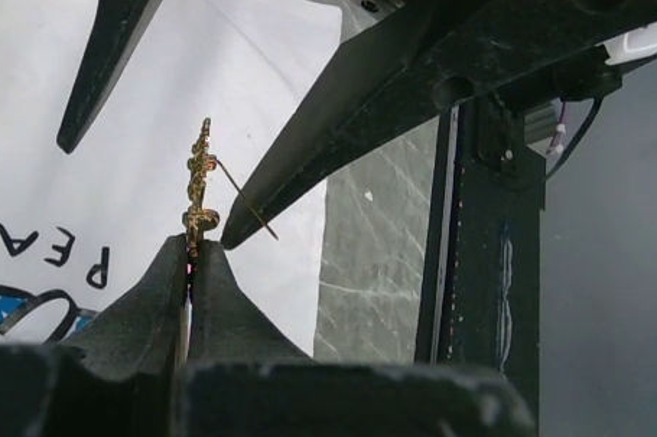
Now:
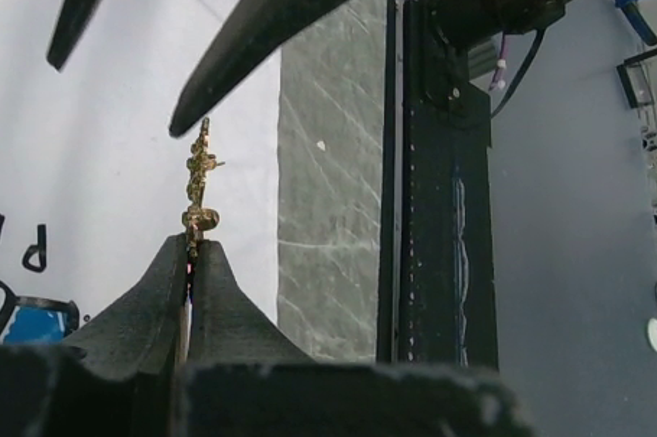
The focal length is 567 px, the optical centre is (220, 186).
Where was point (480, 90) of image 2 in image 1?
[536, 153]
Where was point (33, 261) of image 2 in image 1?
[96, 279]
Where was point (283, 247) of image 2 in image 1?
[324, 288]
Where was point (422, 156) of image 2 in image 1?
[470, 213]
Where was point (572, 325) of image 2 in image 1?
[626, 399]
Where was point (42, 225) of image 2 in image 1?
[106, 248]
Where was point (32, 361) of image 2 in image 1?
on the gripper
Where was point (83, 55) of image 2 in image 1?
[153, 101]
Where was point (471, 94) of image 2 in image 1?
[526, 157]
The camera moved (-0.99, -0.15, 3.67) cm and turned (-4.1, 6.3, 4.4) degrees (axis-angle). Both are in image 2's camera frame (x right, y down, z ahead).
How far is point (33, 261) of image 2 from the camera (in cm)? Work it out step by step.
In image 1: (96, 279)
Lens distortion: small
Without the rotation = (96, 279) rotated by (4.1, -6.3, -4.4) degrees = (37, 252)
Parallax in y = 252 - 261 = -9 px, too small to triangulate
Depth by eye ~ 32.8 cm
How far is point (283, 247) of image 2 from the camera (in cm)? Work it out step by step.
In image 1: (324, 288)
Lens distortion: small
Without the rotation = (324, 288) rotated by (4.1, -6.3, -4.4) degrees = (266, 240)
Parallax in x = 266 - 283 = -17 px
Pixels from centre = 266 - 220 = 46 px
Depth = (focal length * move right - pixels from centre * move ahead) / parallax = (567 * (-0.99) - 46 * 3.67) / (-17) = (-561.33 - 168.82) / (-17) = -730.15 / (-17) = 42.9 cm
